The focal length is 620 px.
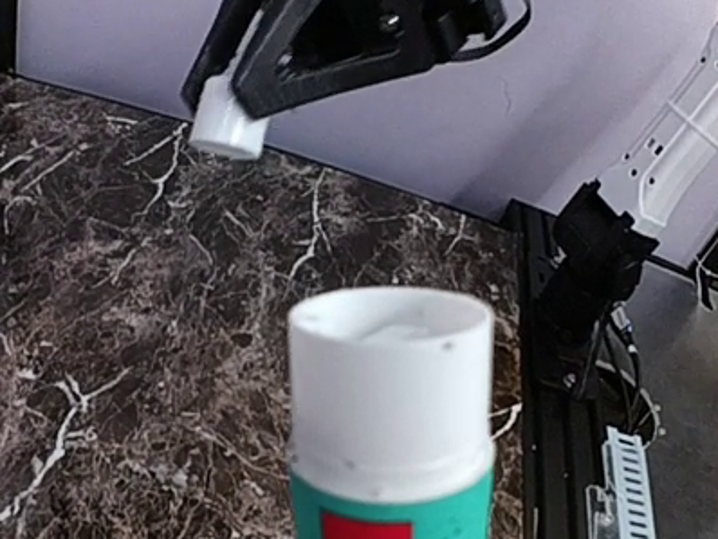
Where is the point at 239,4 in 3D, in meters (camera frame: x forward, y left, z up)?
(0.204, 0.042, 0.094)

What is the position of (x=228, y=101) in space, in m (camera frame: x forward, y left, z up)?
(0.184, 0.040, 0.052)

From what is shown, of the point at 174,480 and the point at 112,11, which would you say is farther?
the point at 112,11

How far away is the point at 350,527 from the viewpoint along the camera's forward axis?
0.194 feet

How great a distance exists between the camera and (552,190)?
0.763 metres

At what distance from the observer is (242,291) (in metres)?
0.520

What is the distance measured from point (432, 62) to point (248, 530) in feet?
0.969

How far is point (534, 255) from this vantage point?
0.690m

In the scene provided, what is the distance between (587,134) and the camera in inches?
27.89

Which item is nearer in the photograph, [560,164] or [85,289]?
[85,289]

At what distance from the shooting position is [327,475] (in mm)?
59

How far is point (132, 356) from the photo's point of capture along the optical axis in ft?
1.431

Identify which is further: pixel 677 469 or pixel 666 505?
pixel 677 469

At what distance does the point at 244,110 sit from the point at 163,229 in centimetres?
39.1

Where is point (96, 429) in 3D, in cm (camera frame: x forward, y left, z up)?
(38.2, 17.8, -10.5)

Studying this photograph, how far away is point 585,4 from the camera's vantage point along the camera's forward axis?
612 mm

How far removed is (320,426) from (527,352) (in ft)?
1.753

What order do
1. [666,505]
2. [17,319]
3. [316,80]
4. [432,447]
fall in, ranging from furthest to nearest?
1. [666,505]
2. [17,319]
3. [316,80]
4. [432,447]

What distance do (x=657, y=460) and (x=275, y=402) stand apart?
13.65 inches

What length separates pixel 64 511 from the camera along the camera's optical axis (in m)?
0.332

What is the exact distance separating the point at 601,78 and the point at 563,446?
0.425 meters

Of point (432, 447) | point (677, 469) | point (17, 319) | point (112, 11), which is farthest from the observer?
point (112, 11)

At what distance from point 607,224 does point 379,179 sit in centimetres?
35.1
